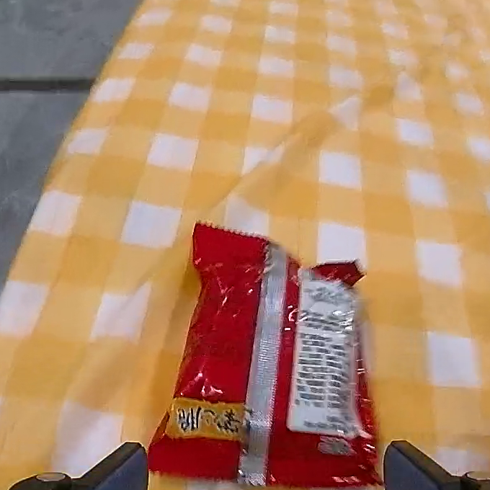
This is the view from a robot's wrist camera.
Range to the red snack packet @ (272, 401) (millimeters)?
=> 204 mm
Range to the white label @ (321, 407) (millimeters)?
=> 204 mm
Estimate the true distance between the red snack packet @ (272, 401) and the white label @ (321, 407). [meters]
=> 0.019 m
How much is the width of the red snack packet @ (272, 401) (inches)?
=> 3.0 in
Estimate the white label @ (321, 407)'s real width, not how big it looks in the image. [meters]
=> 0.025 m
